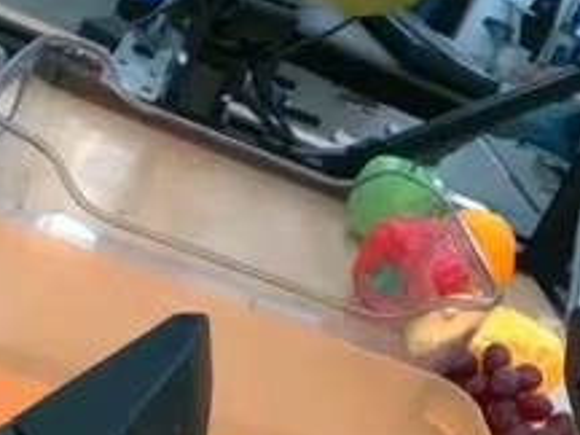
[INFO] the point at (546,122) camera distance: 81.4 centimeters.
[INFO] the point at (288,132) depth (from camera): 79.1 centimeters.
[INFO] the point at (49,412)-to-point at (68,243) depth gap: 27.8 centimeters.
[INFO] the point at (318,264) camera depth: 62.9 centimeters.
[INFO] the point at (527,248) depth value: 80.3 centimeters.
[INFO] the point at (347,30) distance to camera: 119.7 centimeters.
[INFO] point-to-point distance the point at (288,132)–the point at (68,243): 45.3 centimeters.
